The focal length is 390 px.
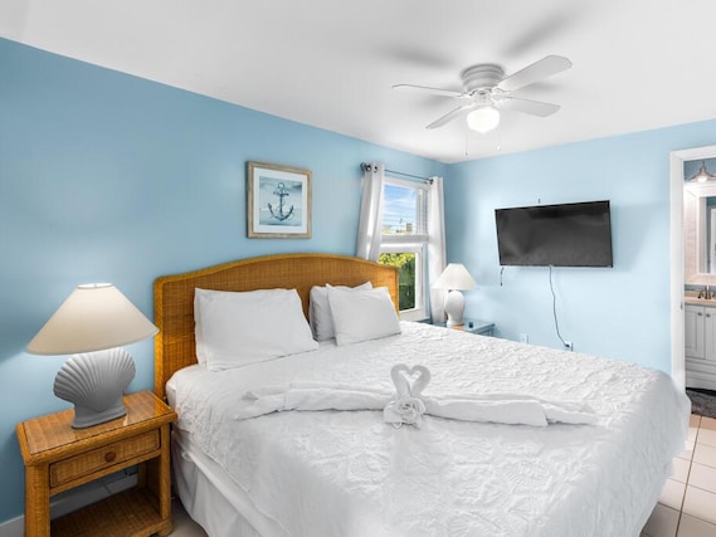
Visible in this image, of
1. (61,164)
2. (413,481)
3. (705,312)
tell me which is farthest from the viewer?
(705,312)

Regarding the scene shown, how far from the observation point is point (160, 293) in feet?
7.77

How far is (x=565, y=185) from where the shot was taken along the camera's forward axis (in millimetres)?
3712

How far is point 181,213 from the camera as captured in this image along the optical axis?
2.51 metres

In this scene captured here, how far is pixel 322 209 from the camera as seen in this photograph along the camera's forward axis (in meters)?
3.33

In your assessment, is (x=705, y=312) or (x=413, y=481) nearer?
(x=413, y=481)

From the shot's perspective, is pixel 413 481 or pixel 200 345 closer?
pixel 413 481

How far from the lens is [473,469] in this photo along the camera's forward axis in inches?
47.2

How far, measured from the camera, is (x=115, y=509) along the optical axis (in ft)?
6.75

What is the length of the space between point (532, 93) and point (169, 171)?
238 cm

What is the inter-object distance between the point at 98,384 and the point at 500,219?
12.0ft

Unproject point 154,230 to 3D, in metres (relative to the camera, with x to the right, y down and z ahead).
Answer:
(-1.23, -0.23, 2.39)

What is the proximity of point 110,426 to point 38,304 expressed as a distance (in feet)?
2.42

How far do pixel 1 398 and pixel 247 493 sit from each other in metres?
1.37

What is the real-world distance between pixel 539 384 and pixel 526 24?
1.72m

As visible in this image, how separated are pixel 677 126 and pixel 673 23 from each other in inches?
70.3

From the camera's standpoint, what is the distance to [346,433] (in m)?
1.46

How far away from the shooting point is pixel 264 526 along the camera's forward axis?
4.76 feet

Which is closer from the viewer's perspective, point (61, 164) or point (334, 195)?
point (61, 164)

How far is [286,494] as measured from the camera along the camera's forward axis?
51.3 inches

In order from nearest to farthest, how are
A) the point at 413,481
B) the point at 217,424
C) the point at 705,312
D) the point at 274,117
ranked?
the point at 413,481 < the point at 217,424 < the point at 274,117 < the point at 705,312

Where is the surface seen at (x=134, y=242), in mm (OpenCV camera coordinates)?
(-1304, -154, 2311)

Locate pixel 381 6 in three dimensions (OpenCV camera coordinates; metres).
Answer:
(0.10, -1.11, 1.65)
